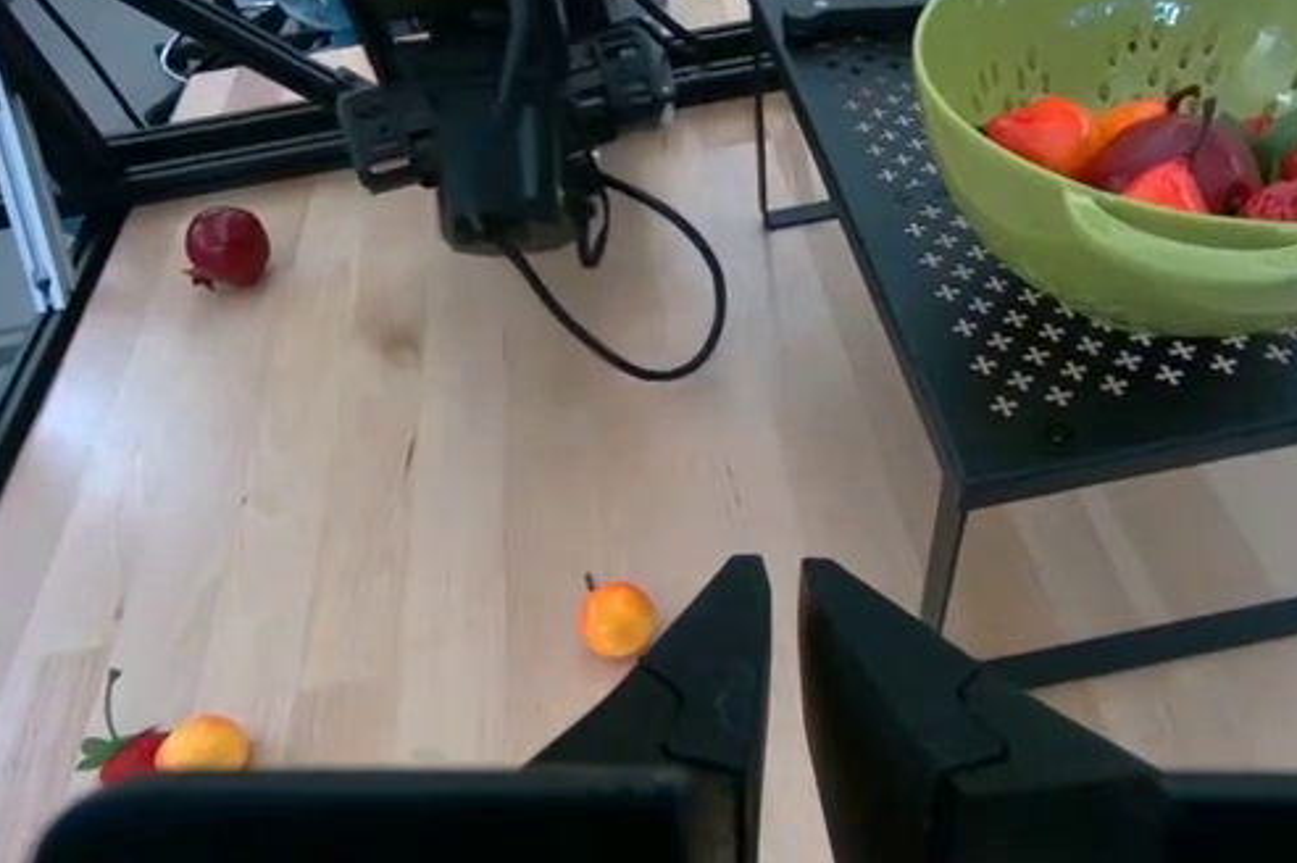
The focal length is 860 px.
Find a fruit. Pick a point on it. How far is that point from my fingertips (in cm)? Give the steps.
Where the fingertips would meet: pixel (791, 597), depth ~ 10.9 cm
Fruit: pixel (224, 230), depth ~ 52.8 cm
Ahead = object depth - fingertip depth = 52.8 - 10.9 = 41.9 cm
Right of the fingertips ~ -31.1 cm
Down from the fingertips ~ -15.6 cm
Distance = sqrt(ahead**2 + right**2 + down**2) = sqrt(41.9**2 + (-31.1)**2 + (-15.6)**2) = 54.5 cm
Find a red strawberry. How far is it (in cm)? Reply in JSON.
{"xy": [1287, 201], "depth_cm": 19.8}
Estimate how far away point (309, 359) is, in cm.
50.4
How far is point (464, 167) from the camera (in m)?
0.36
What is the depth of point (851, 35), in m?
0.37
